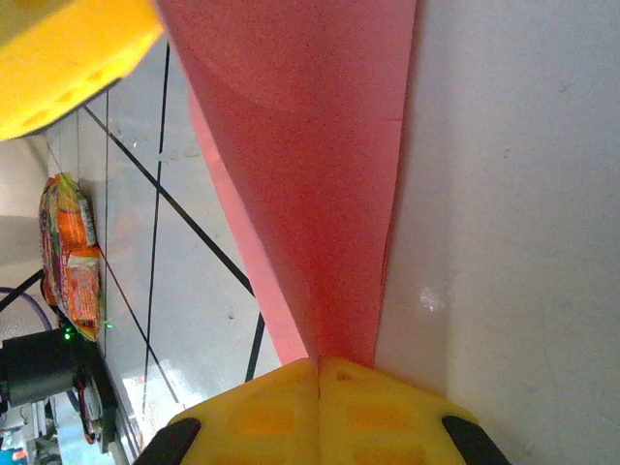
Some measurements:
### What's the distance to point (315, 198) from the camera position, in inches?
about 3.5 in

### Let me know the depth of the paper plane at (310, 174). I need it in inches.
about 3.5 in

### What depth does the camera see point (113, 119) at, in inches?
about 9.3 in

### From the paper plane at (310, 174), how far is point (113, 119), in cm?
about 20.1 cm

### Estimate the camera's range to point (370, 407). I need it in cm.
about 7.0 cm

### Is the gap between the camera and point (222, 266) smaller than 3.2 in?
nope

